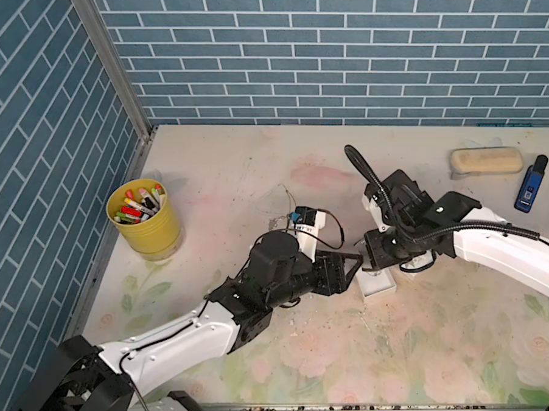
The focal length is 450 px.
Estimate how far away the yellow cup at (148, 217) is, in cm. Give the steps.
True span ≈ 19.3 cm
Endpoints: (119, 180), (176, 254)
Apparent span = √((176 - 119)² + (254 - 180)²) = 93 px
Depth = focal length · true span / apparent span = 450 · 19.3 / 93 = 93.4 cm
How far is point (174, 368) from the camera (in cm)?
51.7
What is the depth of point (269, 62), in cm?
110.9
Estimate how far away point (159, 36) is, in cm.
104.7
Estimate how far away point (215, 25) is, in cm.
102.7
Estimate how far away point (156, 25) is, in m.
1.025
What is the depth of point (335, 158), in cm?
117.1
